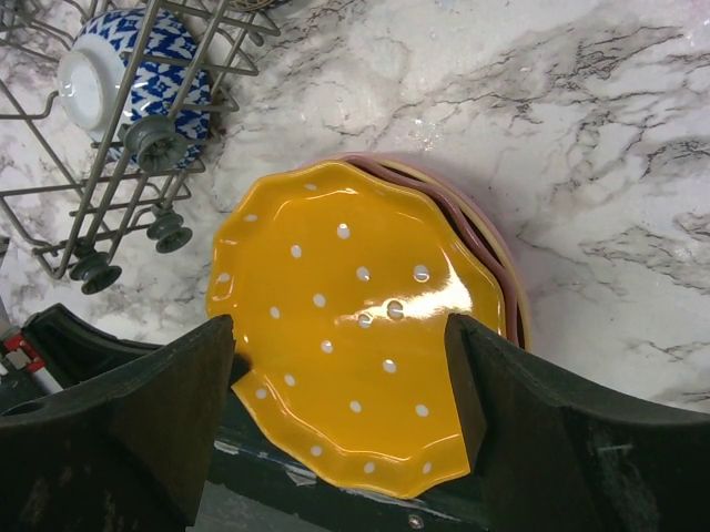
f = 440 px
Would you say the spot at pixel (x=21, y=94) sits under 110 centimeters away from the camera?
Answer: yes
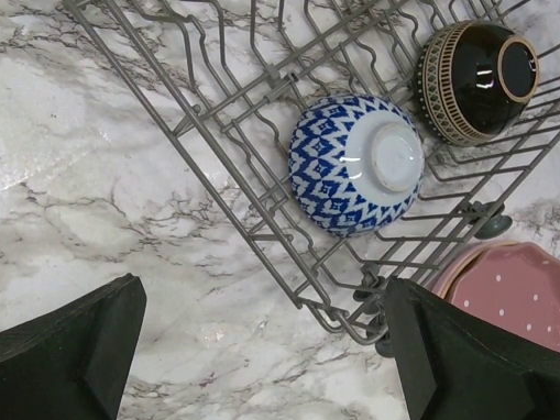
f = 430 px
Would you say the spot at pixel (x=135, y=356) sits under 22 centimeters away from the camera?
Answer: no
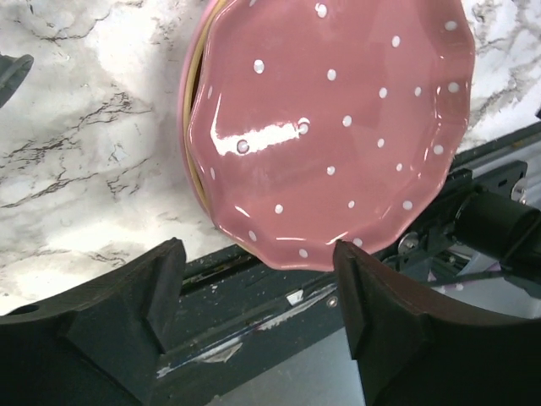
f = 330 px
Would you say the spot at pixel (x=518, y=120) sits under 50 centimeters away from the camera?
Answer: yes
